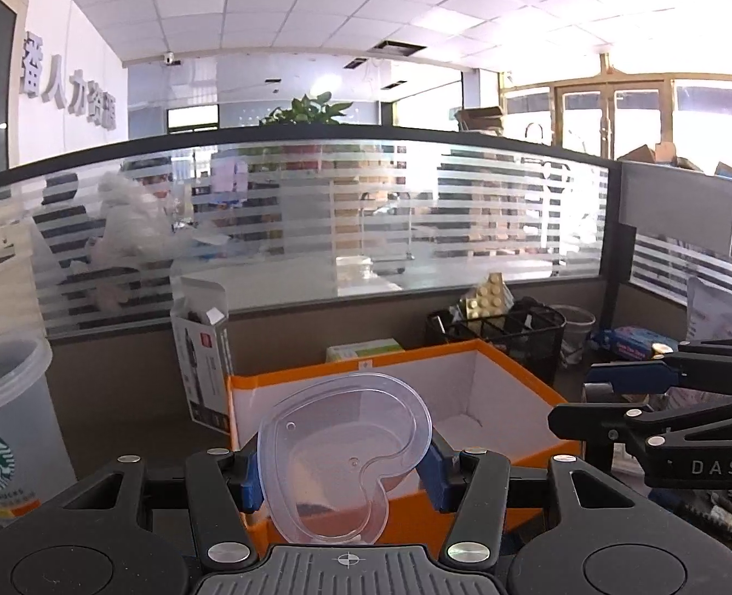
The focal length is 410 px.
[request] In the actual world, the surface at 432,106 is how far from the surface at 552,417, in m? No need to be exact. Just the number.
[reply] 5.72
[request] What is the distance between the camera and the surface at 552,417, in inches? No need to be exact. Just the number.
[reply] 7
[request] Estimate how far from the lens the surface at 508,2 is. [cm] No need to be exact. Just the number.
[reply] 271
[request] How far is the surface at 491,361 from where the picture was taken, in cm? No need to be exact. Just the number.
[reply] 44
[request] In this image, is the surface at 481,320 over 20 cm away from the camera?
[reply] yes
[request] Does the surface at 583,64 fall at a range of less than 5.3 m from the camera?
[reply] yes
